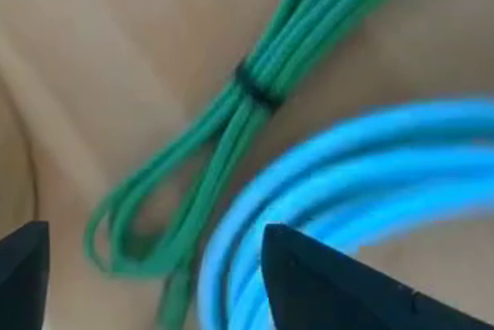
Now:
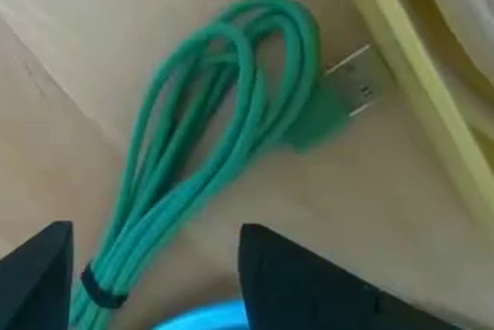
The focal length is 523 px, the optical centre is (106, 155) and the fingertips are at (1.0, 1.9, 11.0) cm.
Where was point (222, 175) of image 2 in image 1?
out of view
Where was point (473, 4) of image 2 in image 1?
out of view
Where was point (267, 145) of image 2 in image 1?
out of view
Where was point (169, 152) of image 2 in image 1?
out of view
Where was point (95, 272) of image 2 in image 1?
[252, 68]
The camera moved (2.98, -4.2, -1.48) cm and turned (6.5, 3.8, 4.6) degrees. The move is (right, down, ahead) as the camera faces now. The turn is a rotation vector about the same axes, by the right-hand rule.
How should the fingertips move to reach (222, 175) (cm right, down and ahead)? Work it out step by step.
Match in image 1: out of view, so can't triangulate
Estimated depth ≈ 12.9 cm
Right of the camera = (x - centre x) × depth / focal length = (222 - 106) × 12.9 / 523 = 2.9 cm
Down from the camera = (y - centre y) × depth / focal length = (175 - 155) × 12.9 / 523 = 0.5 cm
Offset = (right, down, depth) - fingertips = (2.9, 0.5, 12.9) - (1.0, 1.9, 11.0) = (1.9, -1.4, 1.9) cm
If I closed now, would that point be between the fingertips? no
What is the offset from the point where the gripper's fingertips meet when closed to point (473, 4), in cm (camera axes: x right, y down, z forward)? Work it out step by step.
Match in image 1: out of view, so can't triangulate
Estimated depth ≈ 10.4 cm
Right of the camera = (x - centre x) × depth / focal length = (473 - 106) × 10.4 / 523 = 7.3 cm
Down from the camera = (y - centre y) × depth / focal length = (4 - 155) × 10.4 / 523 = -3.0 cm
Offset = (right, down, depth) - fingertips = (7.3, -3.0, 10.4) - (1.0, 1.9, 11.0) = (6.3, -4.9, -0.6) cm
If I closed now, would that point be between the fingertips? no
